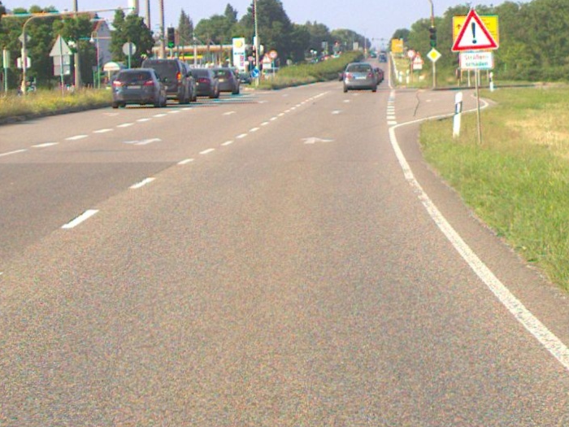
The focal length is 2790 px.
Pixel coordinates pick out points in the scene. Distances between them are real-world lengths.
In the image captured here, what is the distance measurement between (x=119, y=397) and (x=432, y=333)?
11.0 ft

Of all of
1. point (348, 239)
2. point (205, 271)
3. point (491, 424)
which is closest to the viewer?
point (491, 424)

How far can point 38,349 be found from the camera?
1472 cm

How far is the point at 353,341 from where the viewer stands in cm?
1513

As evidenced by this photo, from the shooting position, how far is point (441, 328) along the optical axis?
631 inches

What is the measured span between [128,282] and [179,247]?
3.76 m

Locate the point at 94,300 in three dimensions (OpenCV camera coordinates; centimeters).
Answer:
(-121, 55, 1775)

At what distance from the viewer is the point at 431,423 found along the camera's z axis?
11.8 m

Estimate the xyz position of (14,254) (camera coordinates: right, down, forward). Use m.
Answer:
(-2.12, 0.32, 21.89)

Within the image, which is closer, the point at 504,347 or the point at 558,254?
the point at 504,347

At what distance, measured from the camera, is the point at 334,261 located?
2109 cm

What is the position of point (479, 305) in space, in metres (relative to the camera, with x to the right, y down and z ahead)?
(1.23, 0.57, 17.53)

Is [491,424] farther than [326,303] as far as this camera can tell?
No

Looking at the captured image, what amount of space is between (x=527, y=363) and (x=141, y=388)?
220 cm

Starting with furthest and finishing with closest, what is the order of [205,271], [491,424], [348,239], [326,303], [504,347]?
[348,239] → [205,271] → [326,303] → [504,347] → [491,424]

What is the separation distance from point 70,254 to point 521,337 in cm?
722

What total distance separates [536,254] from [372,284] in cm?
357

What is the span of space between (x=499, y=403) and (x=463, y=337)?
9.83ft

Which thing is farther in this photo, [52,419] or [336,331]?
[336,331]

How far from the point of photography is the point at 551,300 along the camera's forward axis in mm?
17878

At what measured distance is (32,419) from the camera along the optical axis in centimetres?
1191

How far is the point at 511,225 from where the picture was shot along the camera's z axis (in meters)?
25.8

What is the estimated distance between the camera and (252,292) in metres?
18.2
